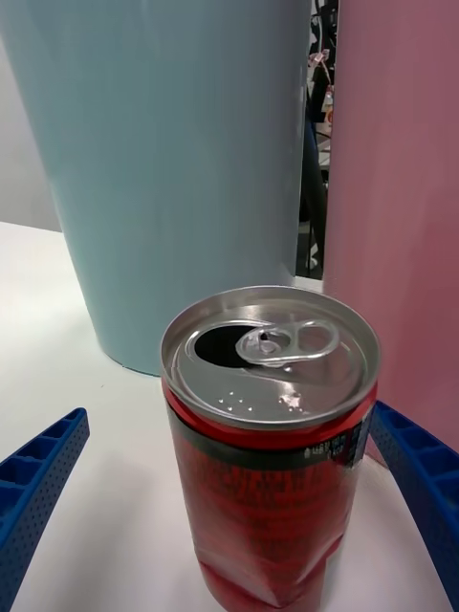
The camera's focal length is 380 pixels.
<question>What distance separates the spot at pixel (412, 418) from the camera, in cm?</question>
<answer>15.0</answer>
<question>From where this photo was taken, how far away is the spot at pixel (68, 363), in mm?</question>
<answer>250</answer>
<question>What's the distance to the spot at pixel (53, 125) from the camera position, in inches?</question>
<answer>6.5</answer>
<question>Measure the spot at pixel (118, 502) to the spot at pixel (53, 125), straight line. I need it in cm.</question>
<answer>17.0</answer>
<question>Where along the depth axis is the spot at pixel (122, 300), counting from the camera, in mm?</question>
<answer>210</answer>
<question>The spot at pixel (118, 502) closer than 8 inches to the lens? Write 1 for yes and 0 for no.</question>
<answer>1</answer>
